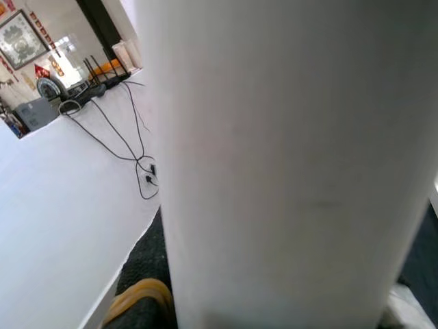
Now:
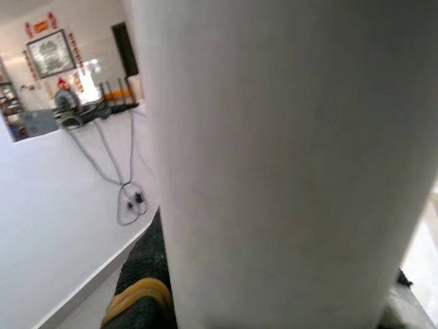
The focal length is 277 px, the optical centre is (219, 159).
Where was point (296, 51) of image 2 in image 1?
out of view
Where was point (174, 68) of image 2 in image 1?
out of view
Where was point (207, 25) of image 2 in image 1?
out of view
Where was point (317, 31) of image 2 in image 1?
out of view
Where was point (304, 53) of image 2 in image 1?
out of view
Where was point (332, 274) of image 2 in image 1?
out of view
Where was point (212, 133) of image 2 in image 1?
out of view
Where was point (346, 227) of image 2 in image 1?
out of view
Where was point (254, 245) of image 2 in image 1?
out of view
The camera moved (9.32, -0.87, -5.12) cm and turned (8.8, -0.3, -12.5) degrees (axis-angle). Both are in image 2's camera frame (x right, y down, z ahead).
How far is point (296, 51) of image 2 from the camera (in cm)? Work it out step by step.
Same point in image 1: out of view, so can't triangulate
Depth by eye ≈ 3.9 cm
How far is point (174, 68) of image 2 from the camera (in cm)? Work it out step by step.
Same point in image 1: out of view, so can't triangulate
Depth by eye ≈ 4.2 cm
